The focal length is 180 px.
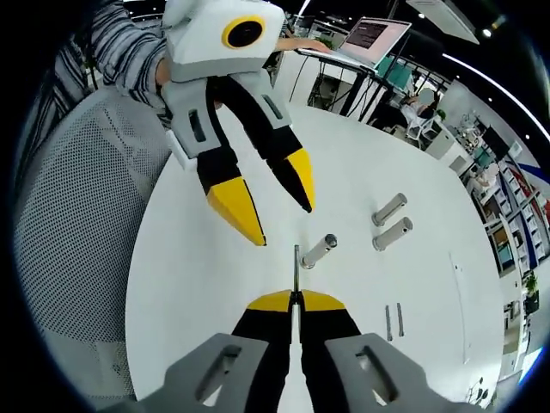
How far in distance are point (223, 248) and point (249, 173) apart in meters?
0.117

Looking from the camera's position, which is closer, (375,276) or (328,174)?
(375,276)

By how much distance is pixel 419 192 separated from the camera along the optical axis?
0.371 meters

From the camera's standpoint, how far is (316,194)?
26.6cm

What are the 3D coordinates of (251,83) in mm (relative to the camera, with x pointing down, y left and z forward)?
(-101, 27, 117)

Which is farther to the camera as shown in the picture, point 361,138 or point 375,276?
point 361,138

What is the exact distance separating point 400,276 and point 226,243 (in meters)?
0.250

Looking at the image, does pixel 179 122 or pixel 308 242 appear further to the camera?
pixel 308 242

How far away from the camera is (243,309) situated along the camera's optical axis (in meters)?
0.157

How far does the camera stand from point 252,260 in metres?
0.188

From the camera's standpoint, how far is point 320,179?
0.286 m

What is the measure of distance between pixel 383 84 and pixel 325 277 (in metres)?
1.775

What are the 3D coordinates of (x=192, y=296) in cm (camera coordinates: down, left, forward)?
(8.6, 9.3, 14.9)

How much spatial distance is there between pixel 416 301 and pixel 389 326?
74mm

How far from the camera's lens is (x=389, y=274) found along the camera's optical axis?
0.721 ft

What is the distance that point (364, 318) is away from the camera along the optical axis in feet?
0.580

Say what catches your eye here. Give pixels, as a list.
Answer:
- cotter pin (296, 274)

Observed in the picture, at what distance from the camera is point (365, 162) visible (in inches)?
14.07
